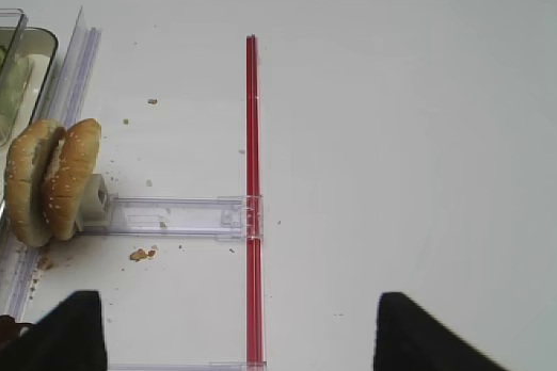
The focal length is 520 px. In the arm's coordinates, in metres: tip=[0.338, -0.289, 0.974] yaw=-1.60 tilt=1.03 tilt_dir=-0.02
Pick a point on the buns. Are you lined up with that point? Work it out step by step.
Buns: at (52, 181)
Spot straight below the gripper: below the picture
Gap right in the picture ≈ -0.122 m
Gap up in the picture ≈ 0.161 m
Picture right, in the arm's axes = (cos(yaw), sin(yaw)) = (cos(-1.60), sin(-1.60)) = (-0.029, -1.000)
Picture up, in the arm's axes = (-sin(yaw), cos(yaw)) = (1.000, -0.029)
Move = gap right × picture right + gap up × picture up = -0.122 × (-0.029, -1.000) + 0.161 × (1.000, -0.029) = (0.165, 0.117) m
New position = tip + move = (0.338, -0.289) + (0.165, 0.117) = (0.503, -0.172) m
Length of the move = √(0.165² + 0.117²) = 0.202 m
Lined up (within 0.02 m)? 0.202 ≥ 0.02, so no
